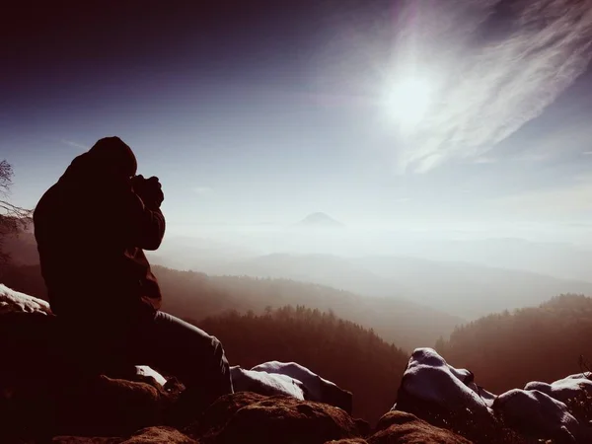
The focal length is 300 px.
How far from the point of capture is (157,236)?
11.9 feet

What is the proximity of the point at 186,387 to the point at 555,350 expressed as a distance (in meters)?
76.0

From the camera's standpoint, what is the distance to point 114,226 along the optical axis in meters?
3.27

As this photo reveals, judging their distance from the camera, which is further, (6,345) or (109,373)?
(109,373)

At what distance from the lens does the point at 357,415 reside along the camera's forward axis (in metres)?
34.9

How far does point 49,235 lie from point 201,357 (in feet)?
7.42

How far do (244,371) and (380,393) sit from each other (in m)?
45.2

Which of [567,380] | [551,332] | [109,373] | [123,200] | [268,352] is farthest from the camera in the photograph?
[551,332]

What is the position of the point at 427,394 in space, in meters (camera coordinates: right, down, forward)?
(3.75, 4.90, 8.55)

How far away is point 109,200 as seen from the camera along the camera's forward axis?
324 centimetres

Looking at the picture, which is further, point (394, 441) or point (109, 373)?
point (109, 373)

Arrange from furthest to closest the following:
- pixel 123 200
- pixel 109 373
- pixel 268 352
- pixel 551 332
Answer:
pixel 551 332
pixel 268 352
pixel 109 373
pixel 123 200

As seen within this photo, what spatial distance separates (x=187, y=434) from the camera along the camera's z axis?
3172 millimetres

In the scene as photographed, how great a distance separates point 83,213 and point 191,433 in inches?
102

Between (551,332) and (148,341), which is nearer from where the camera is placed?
(148,341)

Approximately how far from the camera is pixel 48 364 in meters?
3.68

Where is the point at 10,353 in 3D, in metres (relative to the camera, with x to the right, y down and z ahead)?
(-3.44, 1.59, 3.62)

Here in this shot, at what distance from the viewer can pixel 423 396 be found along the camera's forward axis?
28.0 ft

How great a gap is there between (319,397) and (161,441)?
712 centimetres

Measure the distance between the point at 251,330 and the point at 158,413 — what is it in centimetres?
4944

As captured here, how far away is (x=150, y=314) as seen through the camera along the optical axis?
3617 millimetres

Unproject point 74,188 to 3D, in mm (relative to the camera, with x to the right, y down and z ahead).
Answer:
(-2389, -356, 3244)

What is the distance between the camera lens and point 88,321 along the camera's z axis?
3.28 metres
